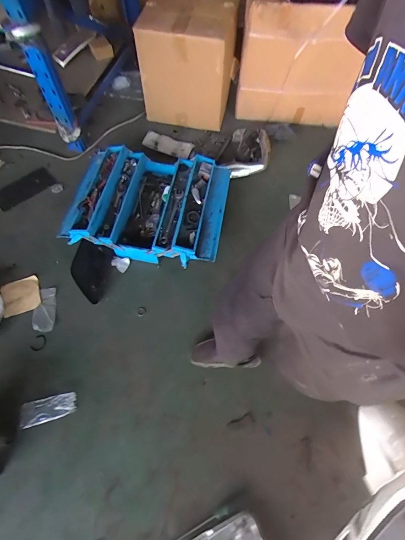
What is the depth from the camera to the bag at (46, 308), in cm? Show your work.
Edge pixels: (45, 288), (43, 333)
Actual size across the view: about 18.8 cm
Size in pixels = sqrt((45 - 43)^2 + (333 - 288)^2) = 45 px
Focal length: about 300 px
Depth = focal length * actual size / size in pixels = 300 * 18.8 / 45 = 125.3 cm
